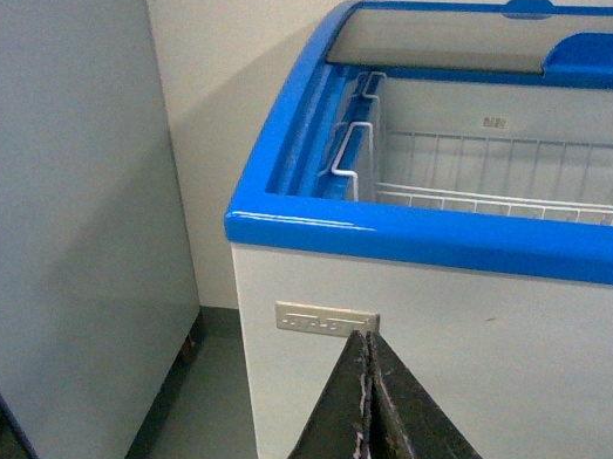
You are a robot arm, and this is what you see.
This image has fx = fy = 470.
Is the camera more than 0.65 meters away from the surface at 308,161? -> No.
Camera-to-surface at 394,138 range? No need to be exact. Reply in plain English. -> 0.79 meters.
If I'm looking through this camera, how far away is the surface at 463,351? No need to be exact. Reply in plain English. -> The depth is 0.30 meters.
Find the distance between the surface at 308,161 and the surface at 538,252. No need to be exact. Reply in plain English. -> 0.18 meters
